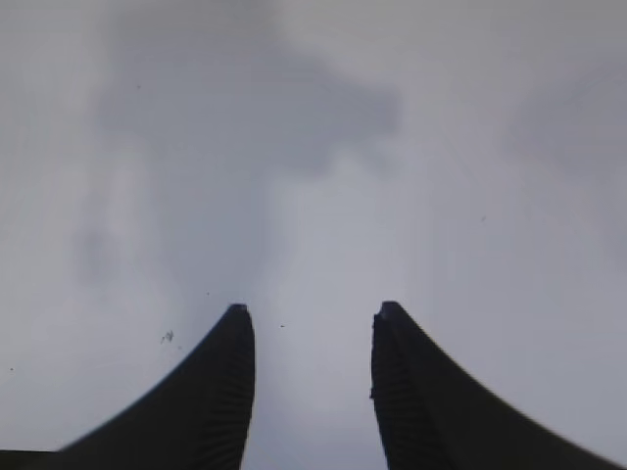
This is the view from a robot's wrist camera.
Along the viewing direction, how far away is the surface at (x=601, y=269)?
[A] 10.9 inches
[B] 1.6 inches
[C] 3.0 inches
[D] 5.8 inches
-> A
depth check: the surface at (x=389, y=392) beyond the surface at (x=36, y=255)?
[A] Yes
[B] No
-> B
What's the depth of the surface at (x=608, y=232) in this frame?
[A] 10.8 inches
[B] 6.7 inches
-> A
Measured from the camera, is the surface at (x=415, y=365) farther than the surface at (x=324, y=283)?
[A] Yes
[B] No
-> B
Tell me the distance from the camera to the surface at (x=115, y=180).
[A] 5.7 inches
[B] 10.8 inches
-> B
